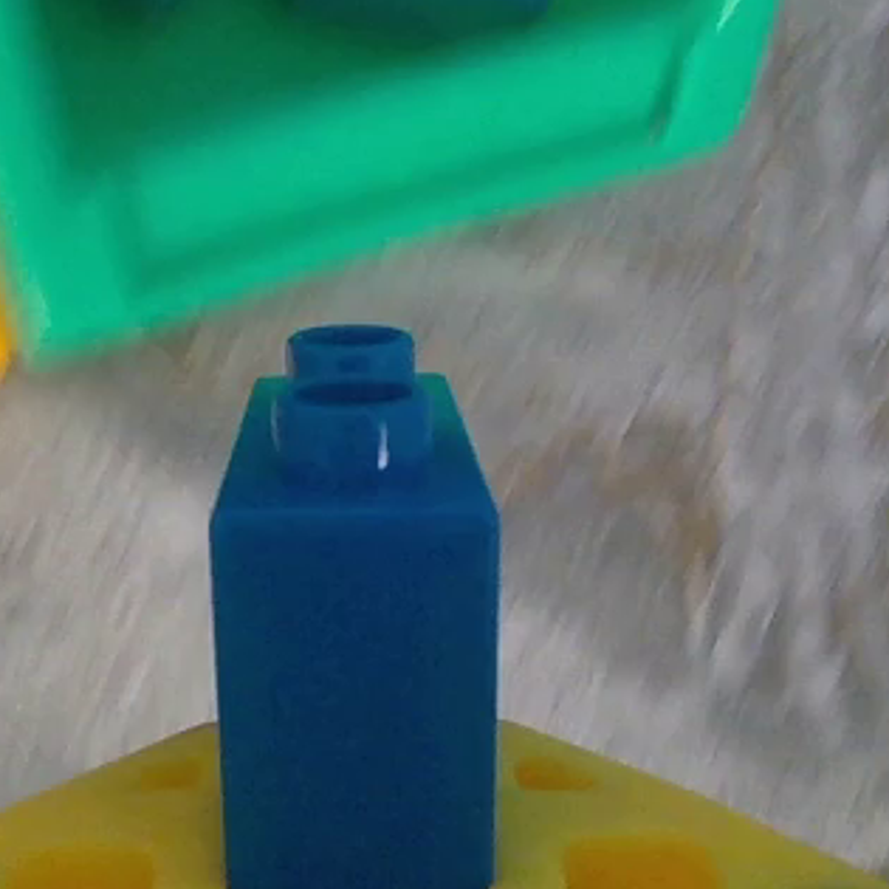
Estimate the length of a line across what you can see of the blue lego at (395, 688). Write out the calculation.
True size ≈ 1.6 cm
Endpoints: (218, 688), (495, 688)
Size in pixels = 495 - 218 = 277 px
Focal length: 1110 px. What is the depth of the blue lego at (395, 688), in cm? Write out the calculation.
Distance = focal length · true size / size in pixels = 1110 · 1.6 / 277 = 6.4 cm
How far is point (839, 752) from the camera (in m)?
0.21
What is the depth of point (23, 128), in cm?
13.0
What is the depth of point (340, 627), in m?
0.06
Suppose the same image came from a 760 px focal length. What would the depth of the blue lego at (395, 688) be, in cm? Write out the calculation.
Distance = focal length · true size / size in pixels = 760 · 1.6 / 277 = 4.4 cm
